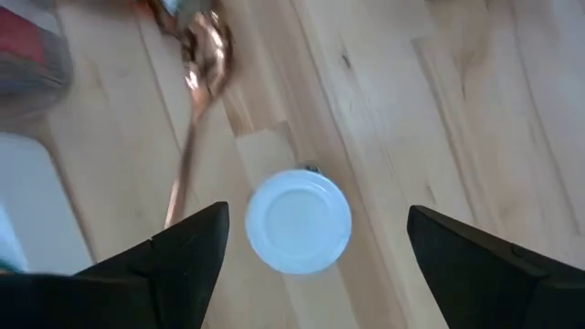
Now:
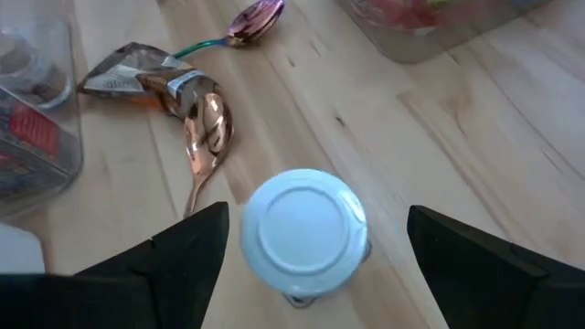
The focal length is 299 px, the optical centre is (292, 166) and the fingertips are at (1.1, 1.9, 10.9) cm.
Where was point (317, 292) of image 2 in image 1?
[308, 273]
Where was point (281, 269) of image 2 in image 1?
[279, 256]
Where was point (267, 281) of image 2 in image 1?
[267, 263]
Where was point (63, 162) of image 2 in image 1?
[52, 71]
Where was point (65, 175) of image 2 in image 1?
[57, 85]
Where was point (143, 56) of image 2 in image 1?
out of view
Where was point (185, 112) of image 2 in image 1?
[181, 30]
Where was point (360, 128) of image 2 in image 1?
[365, 72]
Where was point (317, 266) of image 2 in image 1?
[309, 255]
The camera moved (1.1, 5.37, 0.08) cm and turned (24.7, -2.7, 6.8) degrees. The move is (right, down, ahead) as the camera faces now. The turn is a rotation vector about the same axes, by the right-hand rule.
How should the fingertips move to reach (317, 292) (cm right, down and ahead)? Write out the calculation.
Same point in image 1: (308, 273)
Lens distortion: small
Without the rotation = (308, 273) rotated by (-24.7, 2.7, -6.8) degrees = (356, 455)
Parallax in y = 455 - 292 = 163 px
Pixels from centre = 455 - 166 = 289 px
Depth = (focal length * move down - pixels from centre * move ahead) / parallax = (299 * 5.37 - 289 * 0.08) / 163 = (1605.63 - 23.12) / 163 = 1582.51 / 163 = 9.7 cm
Right of the camera = (x - centre x) * depth / focal length = (317 - 292) * 9.7 / 299 = 0.8 cm
Down from the camera = (y - centre y) * depth / focal length = (292 - 166) * 9.7 / 299 = 4.1 cm
From the fingertips = (right, down, depth) - fingertips = (0.8, 4.1, 9.7) - (1.1, 1.9, 10.9) = (-0.3, 2.2, -1.2) cm
Is that point where the fingertips would close? maybe
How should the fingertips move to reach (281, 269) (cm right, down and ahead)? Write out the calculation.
Same point in image 1: (279, 256)
Lens distortion: small
Without the rotation = (279, 256) rotated by (-24.7, 2.7, -6.8) degrees = (315, 430)
Parallax in y = 430 - 269 = 161 px
Pixels from centre = 430 - 166 = 264 px
Depth = (focal length * move down - pixels from centre * move ahead) / parallax = (299 * 5.37 - 264 * 0.08) / 161 = (1605.63 - 21.12) / 161 = 1584.51 / 161 = 9.8 cm
Right of the camera = (x - centre x) * depth / focal length = (281 - 292) * 9.8 / 299 = -0.4 cm
Down from the camera = (y - centre y) * depth / focal length = (269 - 166) * 9.8 / 299 = 3.4 cm
From the fingertips = (right, down, depth) - fingertips = (-0.4, 3.4, 9.8) - (1.1, 1.9, 10.9) = (-1.5, 1.5, -1.1) cm
Is that point where the fingertips would close? maybe
